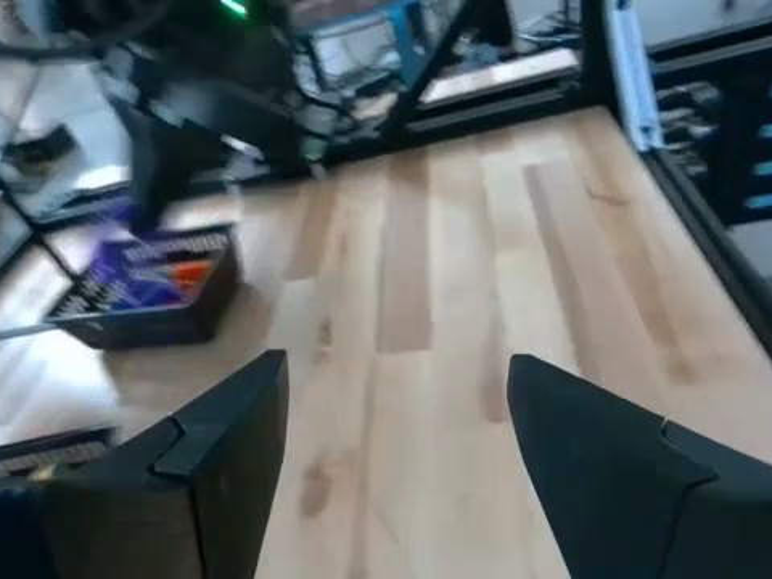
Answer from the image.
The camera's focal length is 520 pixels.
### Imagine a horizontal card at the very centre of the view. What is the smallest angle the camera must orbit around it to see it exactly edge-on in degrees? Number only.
38

